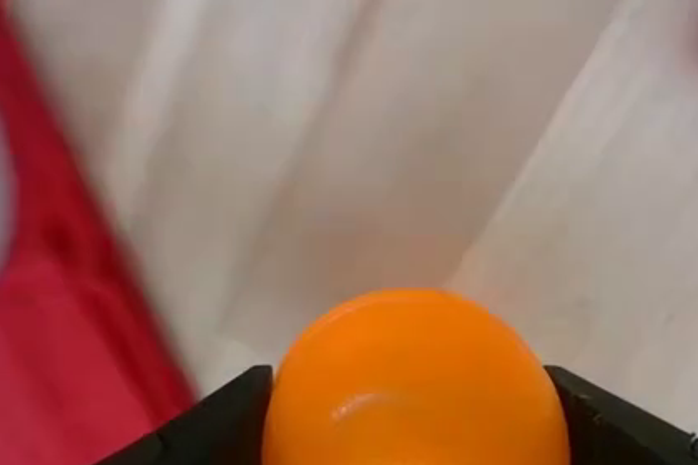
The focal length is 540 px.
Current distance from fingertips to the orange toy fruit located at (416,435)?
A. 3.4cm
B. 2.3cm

A.

